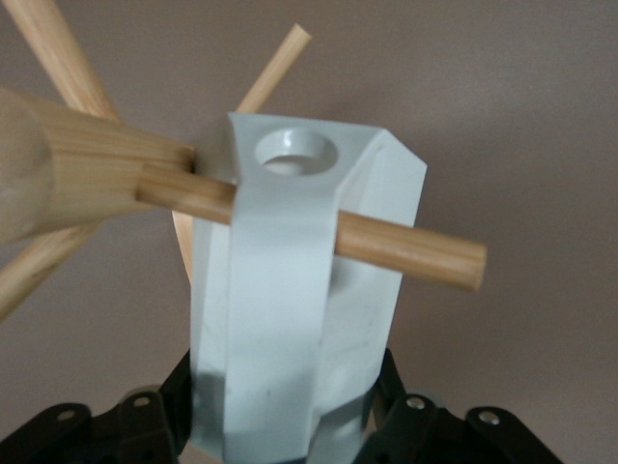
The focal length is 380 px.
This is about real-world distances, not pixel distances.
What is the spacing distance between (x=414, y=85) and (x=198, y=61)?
195 millimetres

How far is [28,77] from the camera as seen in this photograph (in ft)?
1.035

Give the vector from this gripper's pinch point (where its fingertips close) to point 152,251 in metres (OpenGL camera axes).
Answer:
(-0.138, 0.048, -0.182)

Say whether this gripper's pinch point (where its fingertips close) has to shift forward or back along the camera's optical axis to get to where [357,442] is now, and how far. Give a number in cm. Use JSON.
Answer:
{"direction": "back", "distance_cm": 3.3}

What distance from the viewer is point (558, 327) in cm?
39.3

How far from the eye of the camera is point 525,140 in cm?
36.0

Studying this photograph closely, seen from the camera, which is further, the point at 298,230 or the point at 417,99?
the point at 417,99

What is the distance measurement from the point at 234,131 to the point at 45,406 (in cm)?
39.7

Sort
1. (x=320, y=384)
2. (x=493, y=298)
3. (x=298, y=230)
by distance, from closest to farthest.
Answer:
1. (x=298, y=230)
2. (x=320, y=384)
3. (x=493, y=298)

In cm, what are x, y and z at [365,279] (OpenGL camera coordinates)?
(1.7, -1.4, -11.8)

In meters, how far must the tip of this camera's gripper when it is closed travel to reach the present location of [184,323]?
0.226

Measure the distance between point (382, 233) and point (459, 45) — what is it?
33.3cm

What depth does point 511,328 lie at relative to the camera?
38.9 centimetres

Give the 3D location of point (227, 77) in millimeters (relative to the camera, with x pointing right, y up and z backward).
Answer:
(-75, 140, -329)

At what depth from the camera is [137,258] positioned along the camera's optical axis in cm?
34.7

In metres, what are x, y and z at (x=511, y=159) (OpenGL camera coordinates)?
(0.194, 0.075, -0.362)

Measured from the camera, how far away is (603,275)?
15.29 inches

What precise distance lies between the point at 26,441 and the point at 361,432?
100 millimetres

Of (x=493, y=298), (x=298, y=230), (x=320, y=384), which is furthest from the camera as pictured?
(x=493, y=298)

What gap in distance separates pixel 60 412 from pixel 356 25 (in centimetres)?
34.7

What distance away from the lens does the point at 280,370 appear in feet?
0.336

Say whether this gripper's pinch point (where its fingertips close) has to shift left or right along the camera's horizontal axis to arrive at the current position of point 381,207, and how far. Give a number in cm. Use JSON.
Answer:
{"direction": "right", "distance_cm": 3.2}

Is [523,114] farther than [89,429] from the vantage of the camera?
Yes

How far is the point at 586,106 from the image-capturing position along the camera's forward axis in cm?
36.0

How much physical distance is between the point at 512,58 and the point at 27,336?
52.5 cm

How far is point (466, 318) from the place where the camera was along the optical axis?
0.383 m

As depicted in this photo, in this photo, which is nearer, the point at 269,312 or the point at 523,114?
the point at 269,312
